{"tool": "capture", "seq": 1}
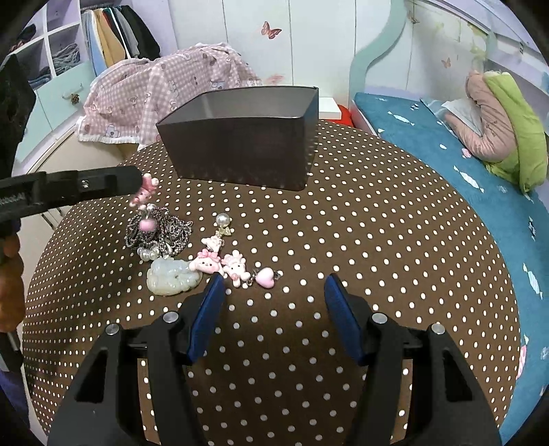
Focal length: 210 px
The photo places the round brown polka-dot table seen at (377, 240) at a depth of 14.2 cm.
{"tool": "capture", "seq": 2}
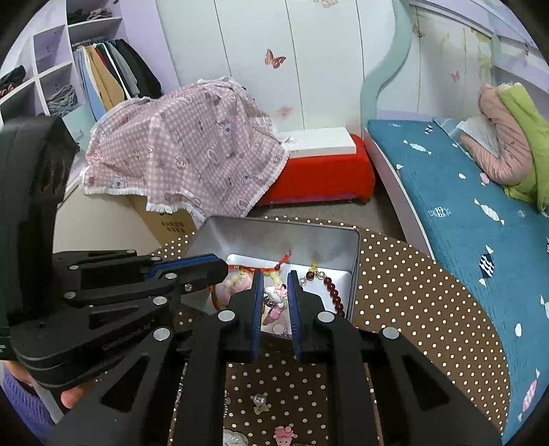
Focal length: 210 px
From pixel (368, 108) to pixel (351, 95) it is 13.2 cm.
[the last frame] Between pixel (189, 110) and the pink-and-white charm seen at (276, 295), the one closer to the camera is the pink-and-white charm seen at (276, 295).
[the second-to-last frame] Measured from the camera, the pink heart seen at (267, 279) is 12.4 cm away.
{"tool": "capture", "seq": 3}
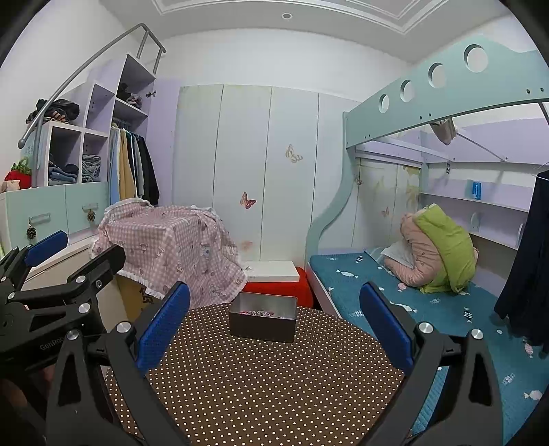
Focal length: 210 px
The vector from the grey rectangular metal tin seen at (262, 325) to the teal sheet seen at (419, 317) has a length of 92.8 cm.
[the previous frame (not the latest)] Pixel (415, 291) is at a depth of 17.0 cm.
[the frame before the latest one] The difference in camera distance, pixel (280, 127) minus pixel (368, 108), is 20.0 cm.
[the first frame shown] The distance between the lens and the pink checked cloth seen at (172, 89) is 59.5 cm.
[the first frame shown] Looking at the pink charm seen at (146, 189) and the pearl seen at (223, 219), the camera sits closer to the pink charm.
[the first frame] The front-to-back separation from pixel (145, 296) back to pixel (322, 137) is 11.1 cm.
